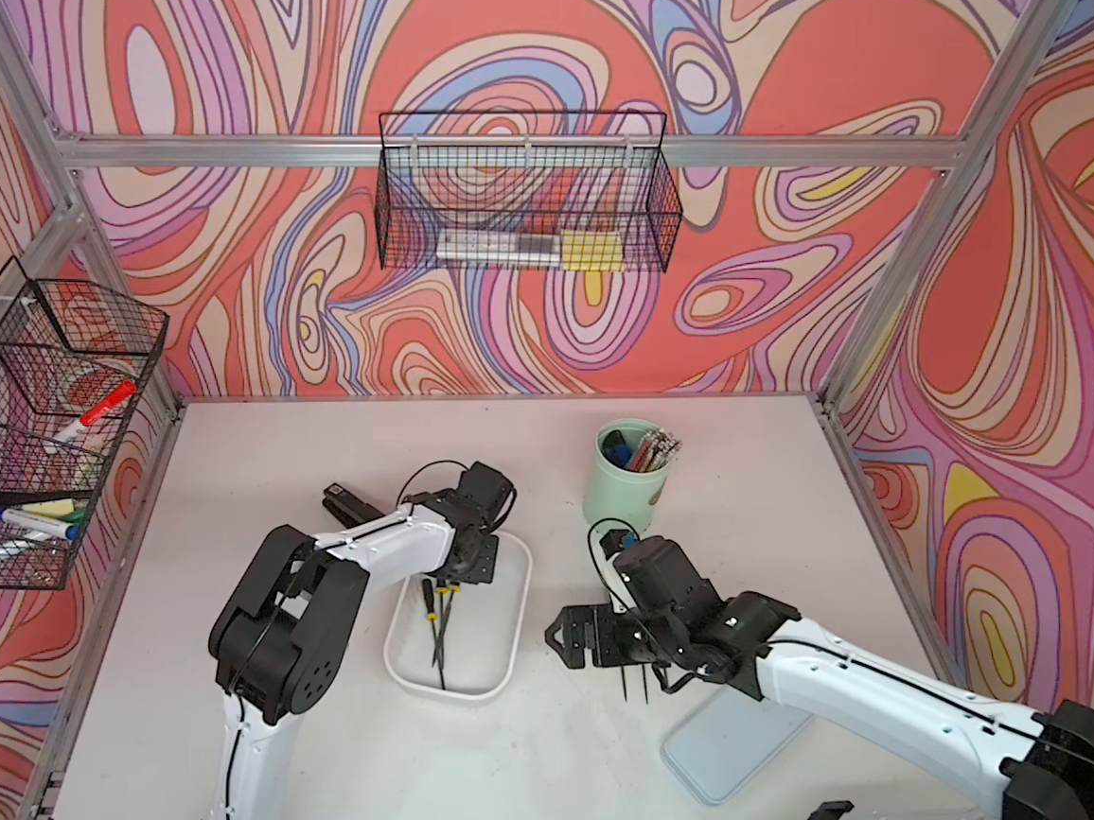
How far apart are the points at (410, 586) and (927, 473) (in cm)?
77.0
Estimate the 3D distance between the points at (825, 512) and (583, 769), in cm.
56.3
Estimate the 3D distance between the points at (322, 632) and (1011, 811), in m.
0.461
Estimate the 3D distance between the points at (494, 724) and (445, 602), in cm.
17.8
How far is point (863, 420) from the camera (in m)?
1.194
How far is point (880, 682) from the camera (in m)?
0.510
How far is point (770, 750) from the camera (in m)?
0.827
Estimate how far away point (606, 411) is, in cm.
122.7
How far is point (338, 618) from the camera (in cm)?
53.6
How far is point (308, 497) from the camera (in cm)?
109.4
